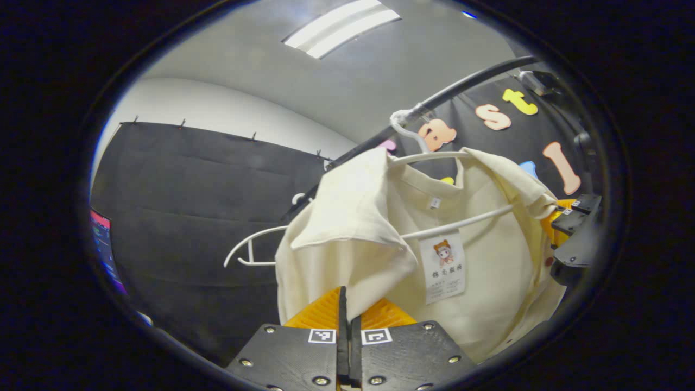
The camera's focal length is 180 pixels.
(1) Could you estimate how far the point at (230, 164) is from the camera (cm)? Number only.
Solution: 93.4
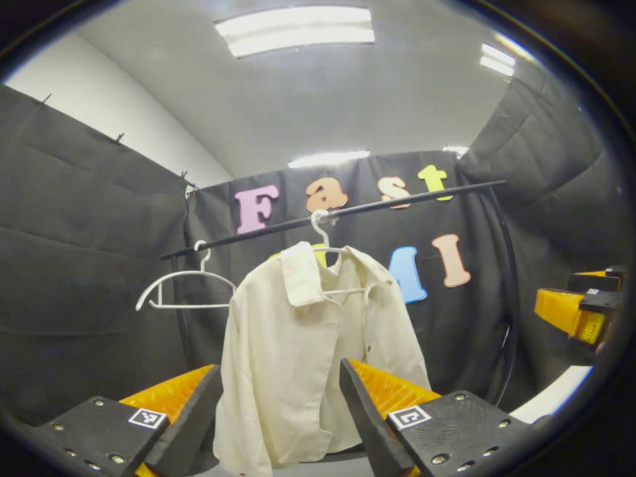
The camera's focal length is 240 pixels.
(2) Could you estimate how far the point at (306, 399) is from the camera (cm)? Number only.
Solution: 35.2
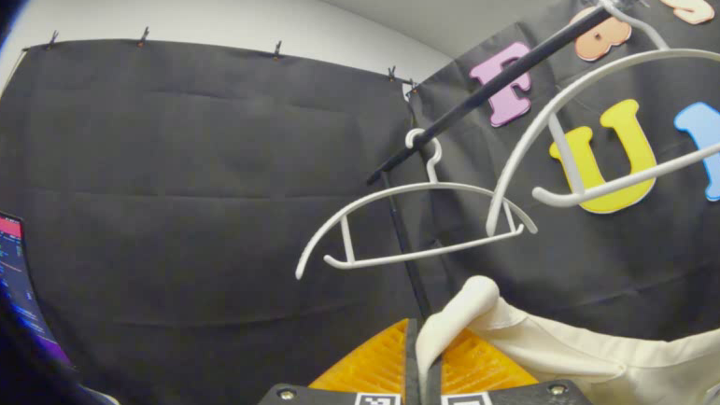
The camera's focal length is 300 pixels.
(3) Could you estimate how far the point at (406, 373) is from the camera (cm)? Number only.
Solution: 9.5
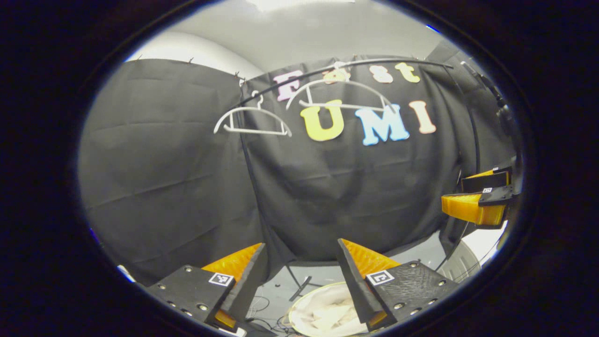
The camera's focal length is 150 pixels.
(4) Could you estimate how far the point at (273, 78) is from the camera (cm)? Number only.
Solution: 116.1
